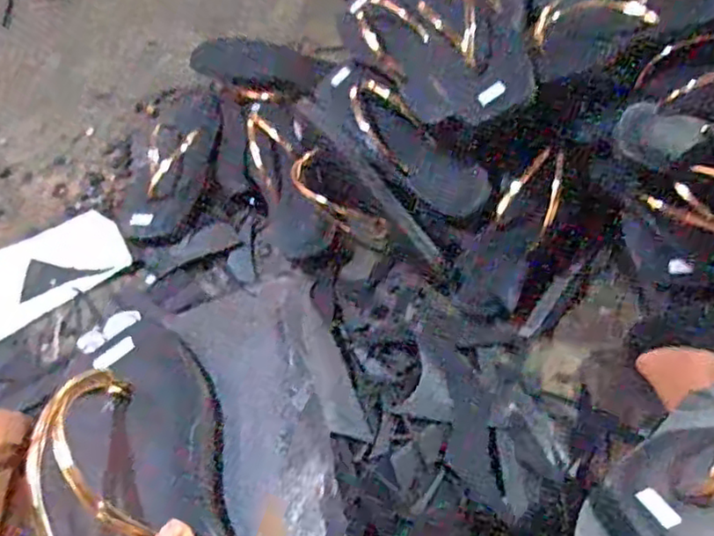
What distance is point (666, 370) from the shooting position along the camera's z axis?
53.8cm

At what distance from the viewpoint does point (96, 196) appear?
82.4cm

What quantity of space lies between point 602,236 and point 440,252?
166 millimetres

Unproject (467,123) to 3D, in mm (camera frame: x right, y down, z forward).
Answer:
(116, -152, 669)

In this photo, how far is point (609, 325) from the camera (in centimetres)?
63.2

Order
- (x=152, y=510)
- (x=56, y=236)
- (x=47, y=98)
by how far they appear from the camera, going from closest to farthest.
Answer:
(x=152, y=510) → (x=56, y=236) → (x=47, y=98)

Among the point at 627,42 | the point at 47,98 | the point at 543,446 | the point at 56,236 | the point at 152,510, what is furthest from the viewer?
the point at 47,98

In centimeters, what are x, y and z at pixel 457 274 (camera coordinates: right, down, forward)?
(10.4, 0.6, 65.8)

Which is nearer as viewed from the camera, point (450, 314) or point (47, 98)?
point (450, 314)

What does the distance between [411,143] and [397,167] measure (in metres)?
0.030

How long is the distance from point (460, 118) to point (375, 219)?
0.460 feet

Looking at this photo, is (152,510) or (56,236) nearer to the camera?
(152,510)

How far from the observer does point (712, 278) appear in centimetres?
60.7

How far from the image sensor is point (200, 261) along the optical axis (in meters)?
0.741

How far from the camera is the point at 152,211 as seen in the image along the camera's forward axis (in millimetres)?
758

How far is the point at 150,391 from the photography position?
33.9 centimetres

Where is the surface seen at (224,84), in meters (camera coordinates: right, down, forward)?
(-0.163, -0.227, 0.800)

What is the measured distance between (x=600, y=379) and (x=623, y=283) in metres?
0.104

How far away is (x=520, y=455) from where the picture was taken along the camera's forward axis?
0.556m

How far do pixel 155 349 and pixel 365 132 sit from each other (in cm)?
41.9

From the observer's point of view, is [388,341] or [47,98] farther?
[47,98]

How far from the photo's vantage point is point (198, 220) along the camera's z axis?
75.4 centimetres

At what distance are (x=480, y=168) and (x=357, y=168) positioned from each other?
0.137 metres
